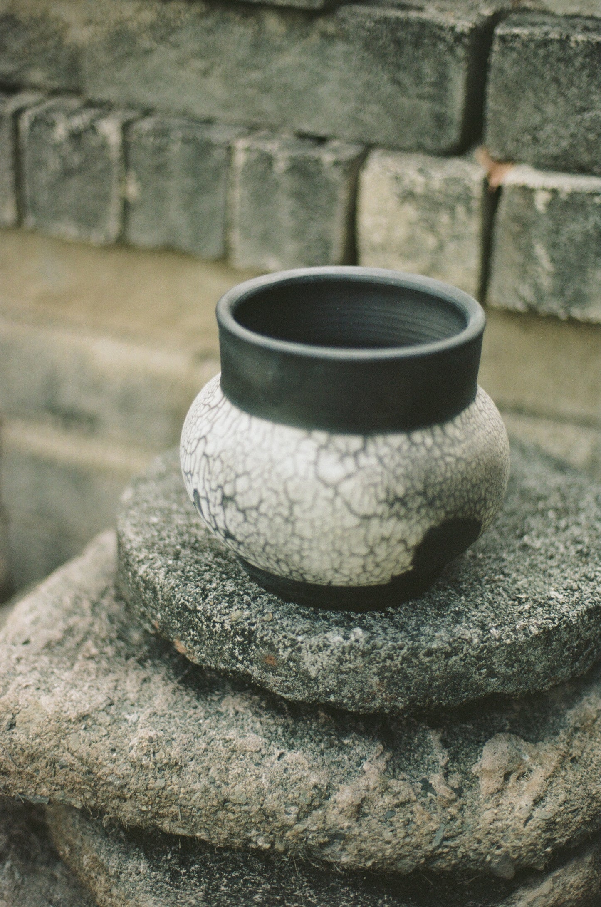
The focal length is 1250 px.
What's the spatial distance between the gray brick at x=424, y=217 and the raku pottery vase at x=347, y=434?
a. 79 centimeters
b. 29 centimeters
c. 18 centimeters
d. 48 centimeters
b

How far does the gray brick at x=424, y=217 lie from the point of view of this shot?
a. 114 centimeters
b. 81 centimeters
b

How far off is the raku pottery vase at x=347, y=434 from whoever took this picture?
a. 57 centimeters
b. 113 centimeters
a

what depth is the point at x=565, y=146 at
a. 51 centimeters
b. 77 centimeters
b

the depth at the point at x=429, y=382?
a. 233 centimeters
b. 28 centimeters
c. 56 centimeters
d. 115 centimeters
c

Would the point at x=450, y=459 be more than 130 centimeters from the camera in this shot?
a. Yes
b. No
b

Quick one: depth of the point at x=386, y=93?
a. 16 centimeters
b. 47 centimeters
c. 80 centimeters
d. 27 centimeters
c

Roughly how far is the point at x=429, y=382 from the point at x=565, y=146 in the actual scene?
a. 28 centimeters
b. 116 centimeters
c. 235 centimeters
d. 57 centimeters
a

